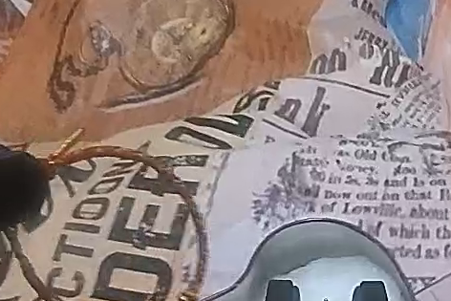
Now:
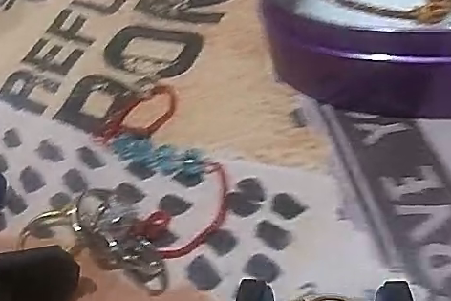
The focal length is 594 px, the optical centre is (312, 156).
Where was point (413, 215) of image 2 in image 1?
out of view
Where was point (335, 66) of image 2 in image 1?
out of view
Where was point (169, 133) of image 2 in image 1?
out of view
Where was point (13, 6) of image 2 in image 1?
out of view
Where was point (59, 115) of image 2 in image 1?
out of view
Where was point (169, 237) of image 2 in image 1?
out of view
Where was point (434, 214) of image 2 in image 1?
out of view
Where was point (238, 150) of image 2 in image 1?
out of view
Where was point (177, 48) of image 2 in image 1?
out of view
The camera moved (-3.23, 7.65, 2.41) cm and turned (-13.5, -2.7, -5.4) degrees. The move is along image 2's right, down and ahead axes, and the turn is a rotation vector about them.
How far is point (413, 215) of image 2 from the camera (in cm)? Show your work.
In image 1: out of view, so can't triangulate
Depth by eye ≈ 15.8 cm
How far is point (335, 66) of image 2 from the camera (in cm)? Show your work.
In image 1: out of view, so can't triangulate
Depth by eye ≈ 18.1 cm
